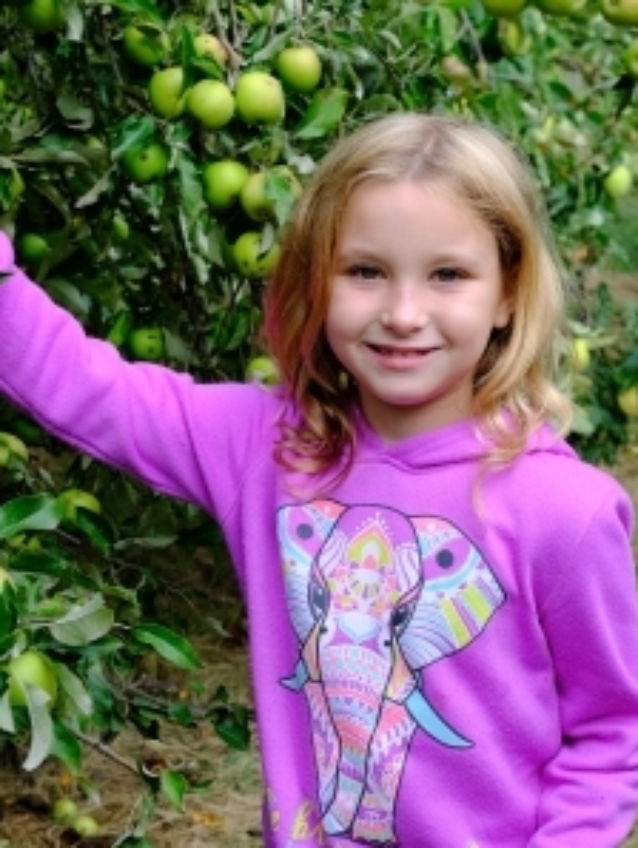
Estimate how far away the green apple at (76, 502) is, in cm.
205.1
